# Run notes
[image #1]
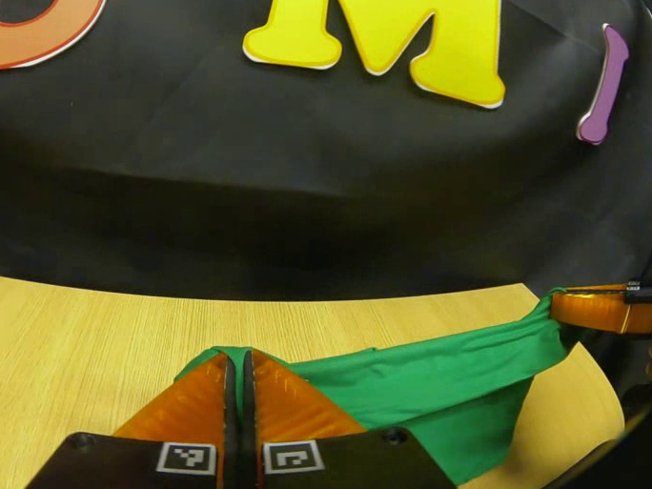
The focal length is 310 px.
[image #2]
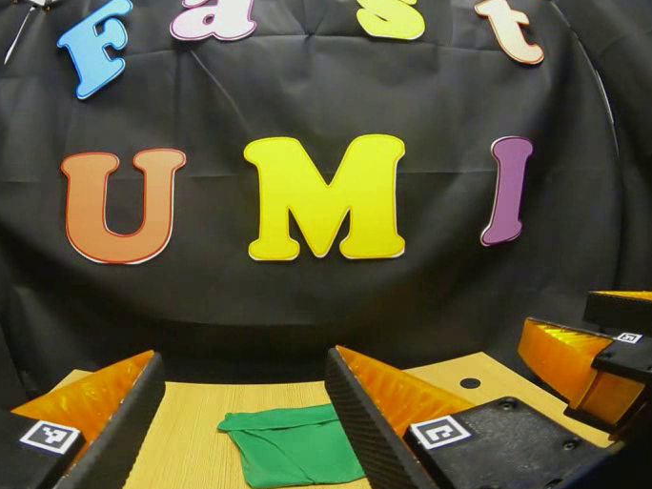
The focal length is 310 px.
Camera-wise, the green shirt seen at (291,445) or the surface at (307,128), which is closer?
green shirt seen at (291,445)
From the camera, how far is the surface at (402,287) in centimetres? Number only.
72
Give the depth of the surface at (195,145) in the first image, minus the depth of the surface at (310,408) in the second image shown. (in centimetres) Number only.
-28
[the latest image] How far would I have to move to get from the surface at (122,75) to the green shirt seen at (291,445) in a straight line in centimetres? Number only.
92
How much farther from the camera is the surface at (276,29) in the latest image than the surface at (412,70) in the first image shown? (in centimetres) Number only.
26
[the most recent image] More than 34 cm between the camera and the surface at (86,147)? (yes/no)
Yes.
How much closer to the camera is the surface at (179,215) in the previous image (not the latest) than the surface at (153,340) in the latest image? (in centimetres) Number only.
29
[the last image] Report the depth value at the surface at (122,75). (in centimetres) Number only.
47
